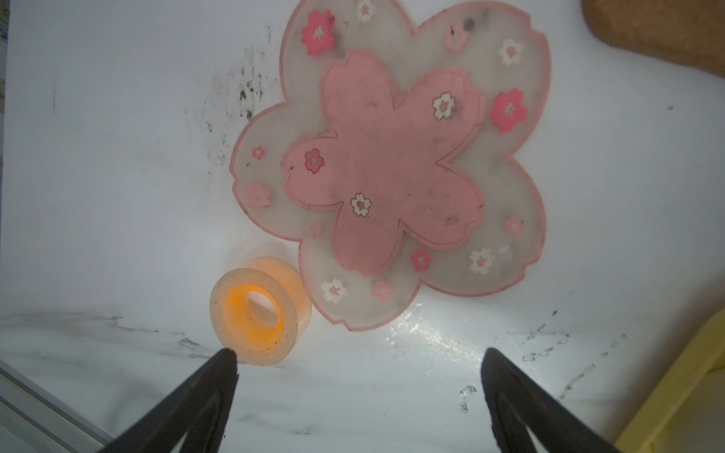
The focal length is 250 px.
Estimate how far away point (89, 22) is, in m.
0.15
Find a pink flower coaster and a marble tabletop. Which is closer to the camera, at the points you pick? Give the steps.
Pink flower coaster: pixel (387, 168), depth: about 12.4 cm
Marble tabletop: pixel (118, 176), depth: about 15.9 cm
Comparison: 12.4 < 15.9
Closer: pink flower coaster
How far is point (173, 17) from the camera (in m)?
0.14
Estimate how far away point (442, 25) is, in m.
0.11
